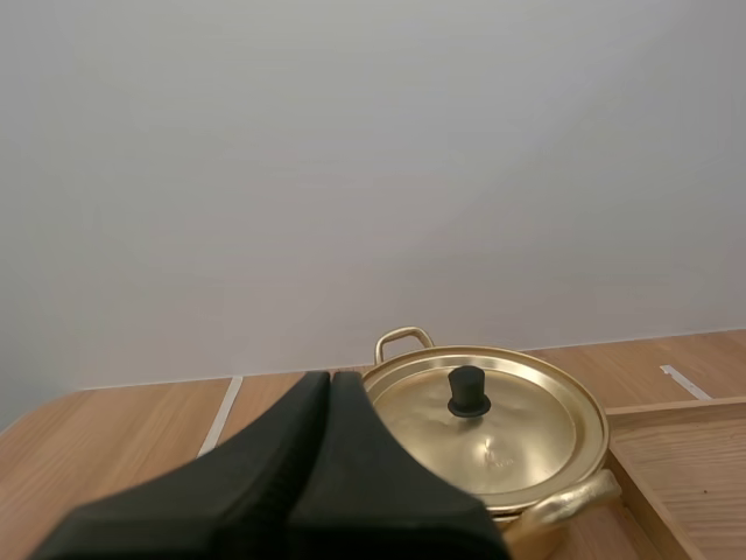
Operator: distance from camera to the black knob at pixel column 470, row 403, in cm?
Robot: 29.0
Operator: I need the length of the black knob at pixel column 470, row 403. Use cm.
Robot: 3.2
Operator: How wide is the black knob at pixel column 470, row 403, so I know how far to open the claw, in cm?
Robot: 2.1
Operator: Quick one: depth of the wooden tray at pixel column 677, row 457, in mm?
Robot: 329
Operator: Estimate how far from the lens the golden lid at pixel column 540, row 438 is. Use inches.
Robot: 10.7
